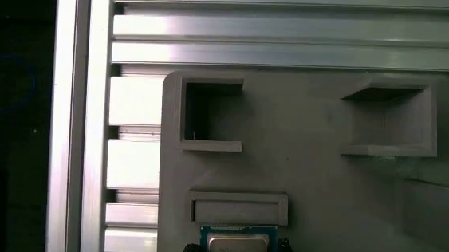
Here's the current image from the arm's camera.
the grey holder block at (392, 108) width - 4.7 centimeters.
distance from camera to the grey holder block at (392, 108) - 17.8 centimeters.
